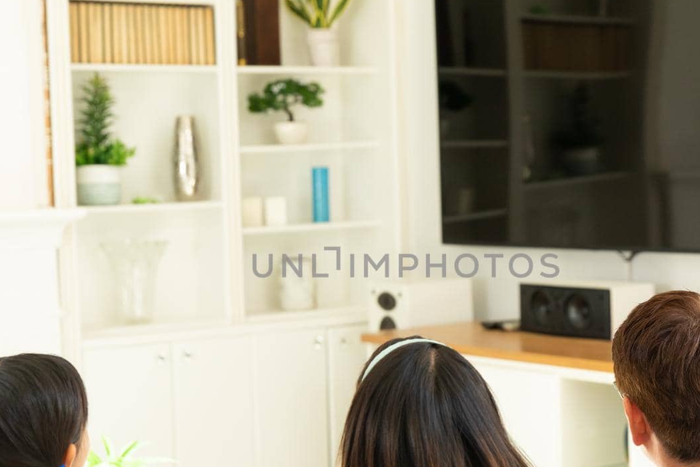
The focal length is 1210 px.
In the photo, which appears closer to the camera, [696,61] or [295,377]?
[696,61]

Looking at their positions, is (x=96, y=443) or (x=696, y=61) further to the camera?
(x=96, y=443)

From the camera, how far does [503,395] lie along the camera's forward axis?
3.87 meters

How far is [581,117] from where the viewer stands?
4.05 meters

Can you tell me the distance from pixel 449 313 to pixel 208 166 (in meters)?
1.11

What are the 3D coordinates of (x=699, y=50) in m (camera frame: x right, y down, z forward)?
(1.06, -0.55, 3.62)

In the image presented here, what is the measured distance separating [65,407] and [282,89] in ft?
10.6

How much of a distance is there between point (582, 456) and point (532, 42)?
57.6 inches

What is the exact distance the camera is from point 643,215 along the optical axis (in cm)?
385

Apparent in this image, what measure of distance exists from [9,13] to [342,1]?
1.32 metres

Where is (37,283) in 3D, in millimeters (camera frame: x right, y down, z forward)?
(-1069, 171, 4170)

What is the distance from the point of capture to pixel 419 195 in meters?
5.02

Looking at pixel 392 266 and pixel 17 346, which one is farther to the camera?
pixel 392 266

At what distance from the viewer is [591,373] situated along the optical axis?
11.5 ft

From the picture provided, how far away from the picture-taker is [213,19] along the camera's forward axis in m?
4.61

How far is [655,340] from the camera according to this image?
4.80 feet

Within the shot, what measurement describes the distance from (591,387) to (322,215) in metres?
1.61

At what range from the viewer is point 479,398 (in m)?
1.44

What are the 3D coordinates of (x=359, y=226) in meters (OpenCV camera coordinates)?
(0.04, -0.03, 4.98)

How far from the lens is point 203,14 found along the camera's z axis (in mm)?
4601

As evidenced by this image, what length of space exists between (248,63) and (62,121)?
0.82 meters
